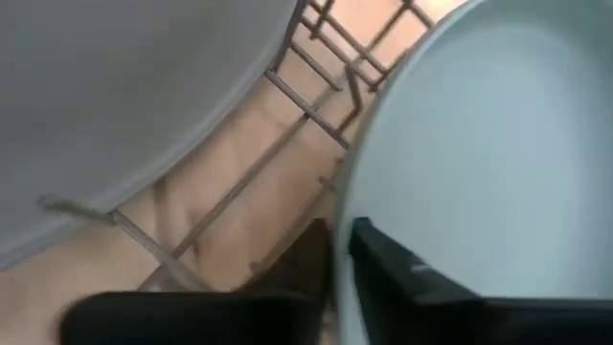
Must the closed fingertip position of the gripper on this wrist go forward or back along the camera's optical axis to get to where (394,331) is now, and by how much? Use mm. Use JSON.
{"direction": "back", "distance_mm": 43}

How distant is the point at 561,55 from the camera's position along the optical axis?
0.147 metres

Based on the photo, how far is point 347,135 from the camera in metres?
0.186

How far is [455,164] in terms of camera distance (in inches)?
5.41

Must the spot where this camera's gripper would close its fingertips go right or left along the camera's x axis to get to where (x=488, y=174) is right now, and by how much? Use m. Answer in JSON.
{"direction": "right", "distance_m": 0.076}

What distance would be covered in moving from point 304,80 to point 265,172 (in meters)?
0.064

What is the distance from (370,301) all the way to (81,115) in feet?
0.416

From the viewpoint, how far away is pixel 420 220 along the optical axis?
12.9 centimetres

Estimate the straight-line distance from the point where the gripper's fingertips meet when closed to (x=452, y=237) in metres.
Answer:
0.064

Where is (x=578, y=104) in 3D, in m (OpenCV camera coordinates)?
(0.140, -0.035, 0.157)

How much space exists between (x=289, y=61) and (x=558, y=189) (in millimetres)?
165

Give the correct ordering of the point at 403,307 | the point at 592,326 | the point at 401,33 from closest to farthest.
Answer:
the point at 592,326 → the point at 403,307 → the point at 401,33

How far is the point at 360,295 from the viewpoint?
0.090 metres

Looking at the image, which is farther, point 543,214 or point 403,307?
point 543,214

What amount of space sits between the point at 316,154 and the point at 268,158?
28mm

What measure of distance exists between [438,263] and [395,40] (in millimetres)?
155

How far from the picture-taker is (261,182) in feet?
0.537

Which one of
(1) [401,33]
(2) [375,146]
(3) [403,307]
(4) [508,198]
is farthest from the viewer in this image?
(1) [401,33]

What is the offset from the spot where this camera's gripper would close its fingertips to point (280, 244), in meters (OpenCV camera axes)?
(-0.025, 0.019, 0.051)

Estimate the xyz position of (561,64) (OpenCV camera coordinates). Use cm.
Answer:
(12.4, -5.3, 14.9)

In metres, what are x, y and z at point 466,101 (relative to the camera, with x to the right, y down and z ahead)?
(0.070, -0.032, 0.134)

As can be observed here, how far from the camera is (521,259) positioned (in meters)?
0.156

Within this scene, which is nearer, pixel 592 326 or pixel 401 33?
pixel 592 326

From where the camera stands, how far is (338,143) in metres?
0.180

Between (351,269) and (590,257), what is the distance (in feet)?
0.513

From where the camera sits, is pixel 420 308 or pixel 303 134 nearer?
pixel 420 308

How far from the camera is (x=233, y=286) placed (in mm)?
149
